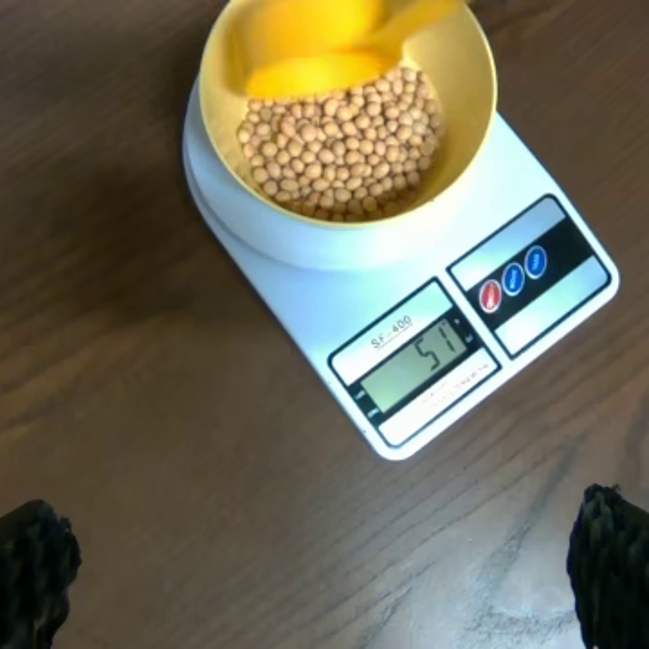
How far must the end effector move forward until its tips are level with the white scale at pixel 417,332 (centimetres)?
18.1 centimetres
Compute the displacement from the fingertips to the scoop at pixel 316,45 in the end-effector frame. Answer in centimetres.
left 0.2 centimetres, up 7.0 centimetres, forward 15.9 centimetres
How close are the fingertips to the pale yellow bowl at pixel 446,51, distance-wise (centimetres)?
23.8 centimetres
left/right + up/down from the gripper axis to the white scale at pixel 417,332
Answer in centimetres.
right 4.5 centimetres, down 5.5 centimetres
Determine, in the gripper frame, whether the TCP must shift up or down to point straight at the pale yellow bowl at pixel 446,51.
up
